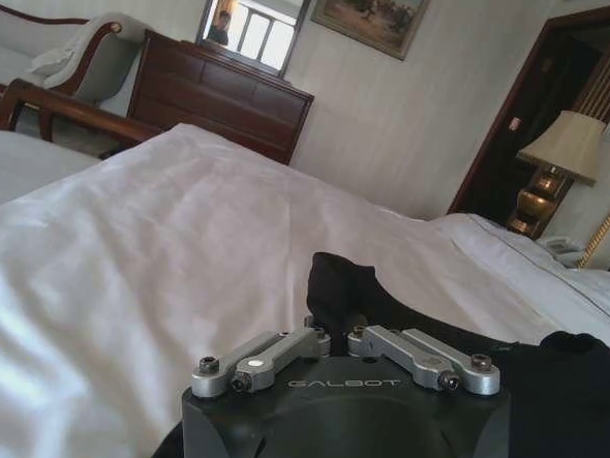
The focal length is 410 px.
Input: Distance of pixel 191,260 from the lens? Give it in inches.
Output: 23 inches
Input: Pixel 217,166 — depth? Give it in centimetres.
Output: 107 centimetres
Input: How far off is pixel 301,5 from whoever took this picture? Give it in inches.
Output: 119 inches
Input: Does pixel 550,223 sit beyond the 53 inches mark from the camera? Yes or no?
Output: yes
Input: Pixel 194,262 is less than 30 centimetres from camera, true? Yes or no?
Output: no
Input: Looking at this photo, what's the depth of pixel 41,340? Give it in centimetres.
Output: 34 centimetres
